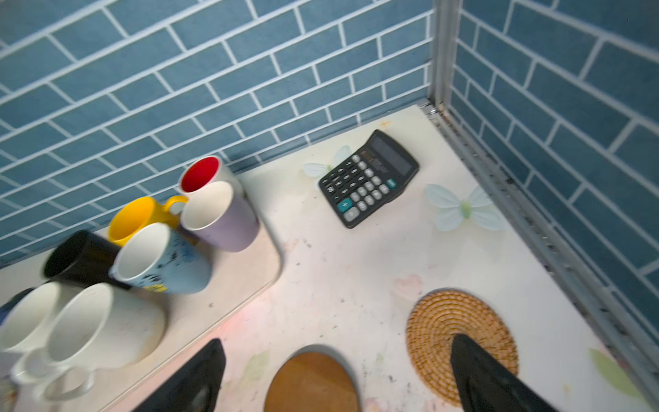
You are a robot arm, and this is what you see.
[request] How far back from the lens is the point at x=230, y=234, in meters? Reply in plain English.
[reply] Seen from the camera, the point at x=230, y=234 lies at a depth of 0.363 m.
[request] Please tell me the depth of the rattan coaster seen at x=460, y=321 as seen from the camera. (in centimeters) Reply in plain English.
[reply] Relative to the camera, the rattan coaster seen at x=460, y=321 sits at a depth of 26.6 cm.
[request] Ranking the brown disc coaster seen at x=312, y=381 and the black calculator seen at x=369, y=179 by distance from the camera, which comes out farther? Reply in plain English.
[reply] Comparing the brown disc coaster seen at x=312, y=381 with the black calculator seen at x=369, y=179, the object at greater depth is the black calculator.
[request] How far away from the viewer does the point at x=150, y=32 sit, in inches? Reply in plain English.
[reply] In camera coordinates, the point at x=150, y=32 has a depth of 13.9 in.
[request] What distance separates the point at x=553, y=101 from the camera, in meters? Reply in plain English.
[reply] The distance from the camera to the point at x=553, y=101 is 0.275 m.
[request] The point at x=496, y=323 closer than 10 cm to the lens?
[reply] no
